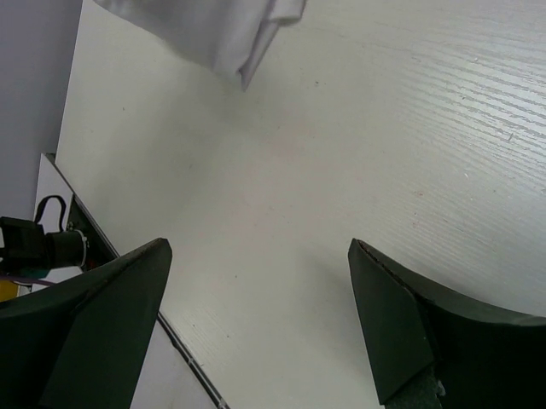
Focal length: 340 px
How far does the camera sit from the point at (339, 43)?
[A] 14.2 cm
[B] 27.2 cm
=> [B]
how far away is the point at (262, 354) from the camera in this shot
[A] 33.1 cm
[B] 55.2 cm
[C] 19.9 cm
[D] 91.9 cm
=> [A]
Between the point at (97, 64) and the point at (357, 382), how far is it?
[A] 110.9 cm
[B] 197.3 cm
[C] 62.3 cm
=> [C]
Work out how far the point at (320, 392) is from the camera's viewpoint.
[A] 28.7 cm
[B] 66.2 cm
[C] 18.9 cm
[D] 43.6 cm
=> [A]
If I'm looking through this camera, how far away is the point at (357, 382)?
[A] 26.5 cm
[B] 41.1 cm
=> [A]
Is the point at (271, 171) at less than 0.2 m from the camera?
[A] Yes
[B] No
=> [B]
